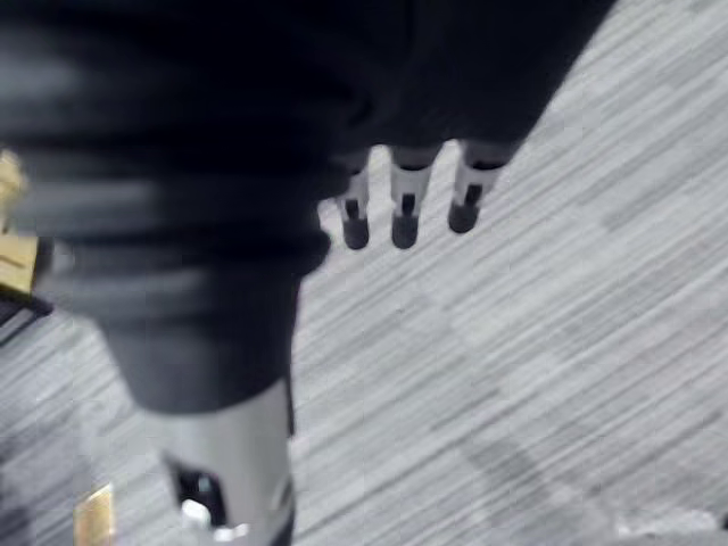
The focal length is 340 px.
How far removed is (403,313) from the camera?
56.5 centimetres

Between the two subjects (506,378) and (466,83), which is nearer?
(466,83)

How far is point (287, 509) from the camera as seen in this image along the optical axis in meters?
0.071

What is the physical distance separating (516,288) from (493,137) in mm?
470

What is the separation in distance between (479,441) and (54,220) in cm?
49.0

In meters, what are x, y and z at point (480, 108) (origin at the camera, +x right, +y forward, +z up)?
(0.027, 0.075, 0.039)

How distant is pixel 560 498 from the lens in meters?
0.389

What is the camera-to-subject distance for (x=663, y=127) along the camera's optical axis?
532mm

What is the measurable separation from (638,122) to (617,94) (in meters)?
0.075

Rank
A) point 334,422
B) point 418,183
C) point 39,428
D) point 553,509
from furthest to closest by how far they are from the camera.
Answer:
1. point 39,428
2. point 334,422
3. point 553,509
4. point 418,183

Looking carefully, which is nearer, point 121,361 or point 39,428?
point 121,361

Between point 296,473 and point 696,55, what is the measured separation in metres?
0.957

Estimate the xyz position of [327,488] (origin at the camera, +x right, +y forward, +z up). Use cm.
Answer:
(-4.0, 48.9, -28.8)

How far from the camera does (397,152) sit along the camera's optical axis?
0.118 metres

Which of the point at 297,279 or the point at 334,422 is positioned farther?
the point at 334,422

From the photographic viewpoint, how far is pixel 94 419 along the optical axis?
723 millimetres

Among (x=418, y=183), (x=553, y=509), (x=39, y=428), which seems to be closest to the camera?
(x=418, y=183)

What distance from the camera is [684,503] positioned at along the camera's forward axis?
1.135 feet

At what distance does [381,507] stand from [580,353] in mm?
328

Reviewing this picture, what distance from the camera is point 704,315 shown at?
0.409 metres

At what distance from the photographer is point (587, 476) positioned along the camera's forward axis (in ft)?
1.273

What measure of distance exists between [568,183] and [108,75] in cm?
64.8

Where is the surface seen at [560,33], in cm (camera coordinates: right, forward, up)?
(3.6, 6.0, 4.5)
